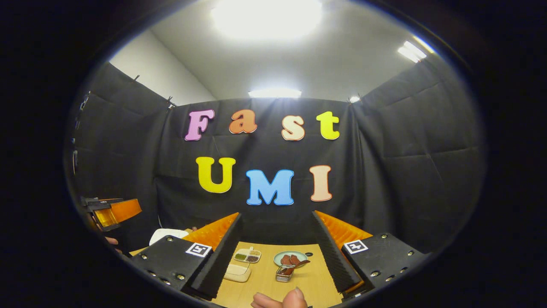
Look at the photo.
Between the spot at <349, 79> and the plate at <302, 256>, the distance is 3051 mm.
The camera sees the spot at <170, 159> at a depth of 957 mm.
Between the spot at <205, 89> and the plate at <302, 256>, the one that comes first in depth is the plate at <302, 256>.
Measured from the camera, the spot at <388, 185> is 617 mm away.
In this image, the depth of the spot at <215, 240> is roughly 83 mm.
The estimated depth of the spot at <338, 102> from the camera is 1135 mm.
The 3D distance between the spot at <205, 89> and the spot at <338, 102> comes to 2829 mm.
